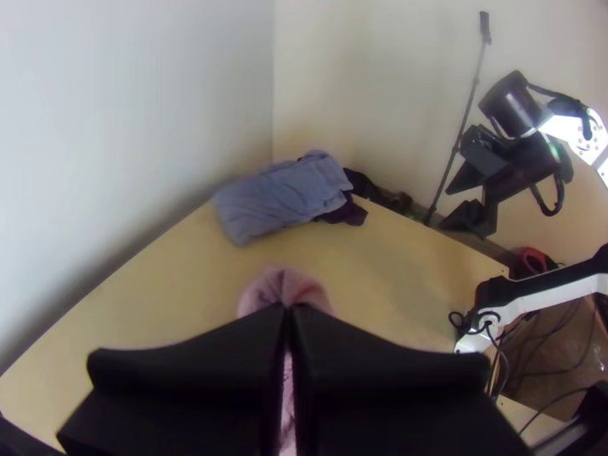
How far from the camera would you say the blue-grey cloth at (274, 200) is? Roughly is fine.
Maybe 26 in.
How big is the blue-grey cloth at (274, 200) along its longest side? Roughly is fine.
Roughly 12 in at its longest.
